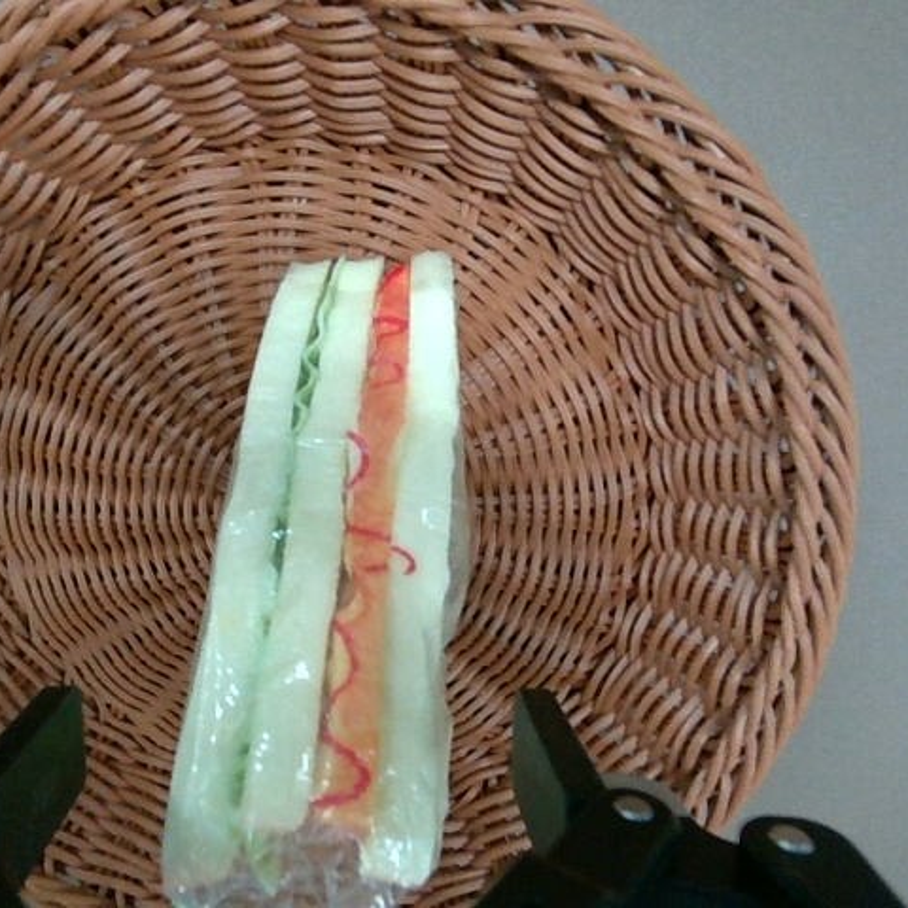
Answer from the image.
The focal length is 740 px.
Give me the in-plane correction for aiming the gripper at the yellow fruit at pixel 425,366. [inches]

I can't answer that: there isn't a yellow fruit in the photo.

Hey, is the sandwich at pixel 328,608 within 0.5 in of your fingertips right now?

No.

